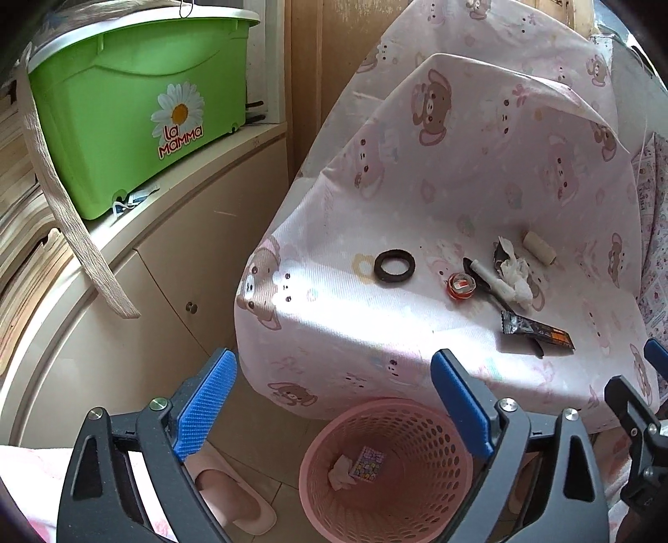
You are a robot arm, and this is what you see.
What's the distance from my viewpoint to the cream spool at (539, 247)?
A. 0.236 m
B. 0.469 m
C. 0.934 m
A. 0.236 m
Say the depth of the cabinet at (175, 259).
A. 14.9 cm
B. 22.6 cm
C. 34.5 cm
C. 34.5 cm
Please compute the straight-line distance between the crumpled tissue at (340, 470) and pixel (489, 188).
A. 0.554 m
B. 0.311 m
A. 0.554 m
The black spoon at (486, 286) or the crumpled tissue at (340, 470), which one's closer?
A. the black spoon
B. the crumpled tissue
A. the black spoon
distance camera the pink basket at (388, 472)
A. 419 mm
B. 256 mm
A. 419 mm
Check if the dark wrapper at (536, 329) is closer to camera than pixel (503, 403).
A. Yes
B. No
B. No
